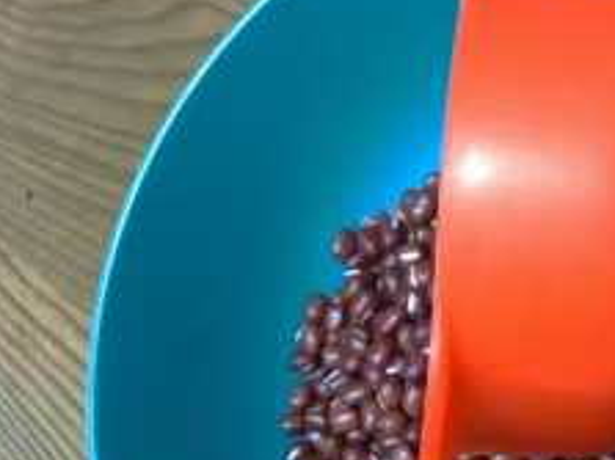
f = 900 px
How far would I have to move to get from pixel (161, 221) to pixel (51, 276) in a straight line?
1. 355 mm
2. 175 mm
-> 2.
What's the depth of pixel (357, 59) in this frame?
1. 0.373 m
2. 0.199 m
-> 2.
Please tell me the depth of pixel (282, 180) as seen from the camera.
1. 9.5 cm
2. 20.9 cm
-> 2.
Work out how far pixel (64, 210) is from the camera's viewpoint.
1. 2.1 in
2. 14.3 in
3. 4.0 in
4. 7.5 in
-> 2.
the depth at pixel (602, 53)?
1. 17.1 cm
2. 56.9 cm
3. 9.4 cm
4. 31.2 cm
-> 3.
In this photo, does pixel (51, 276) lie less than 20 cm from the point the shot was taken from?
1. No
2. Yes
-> 1.
